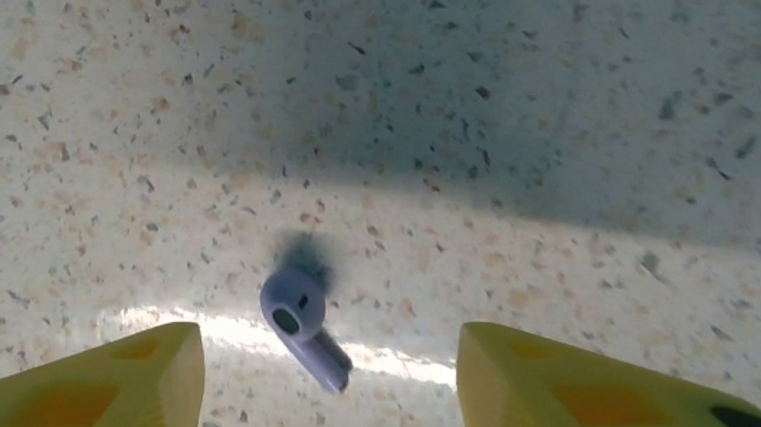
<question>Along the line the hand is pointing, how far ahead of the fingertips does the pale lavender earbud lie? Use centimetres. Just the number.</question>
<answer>2.3</answer>
